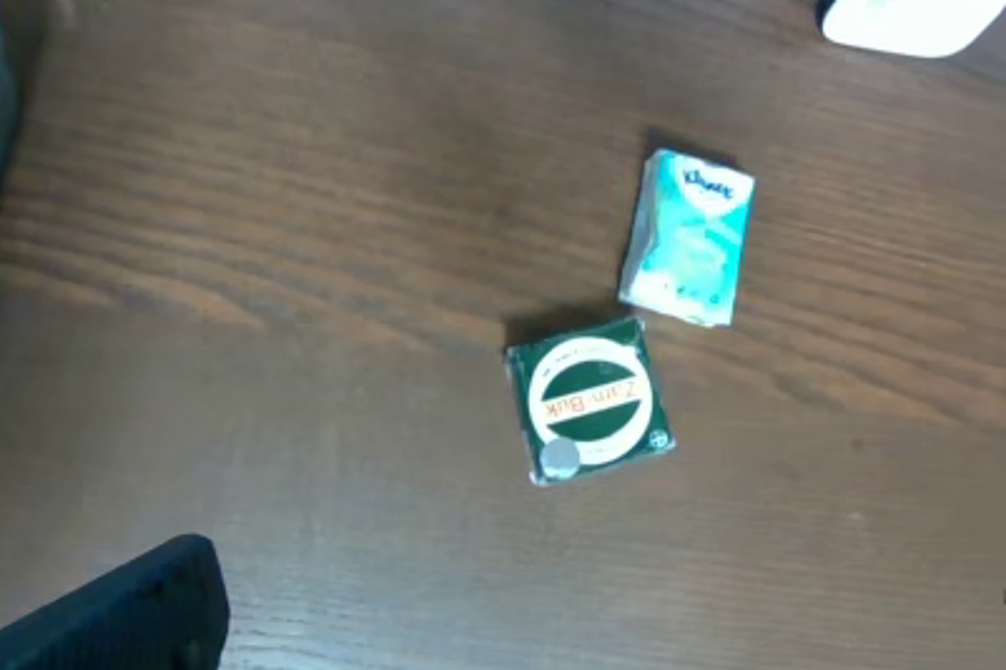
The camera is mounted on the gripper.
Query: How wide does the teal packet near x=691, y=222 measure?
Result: 53 millimeters
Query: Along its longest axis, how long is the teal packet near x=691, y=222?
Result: 76 millimeters
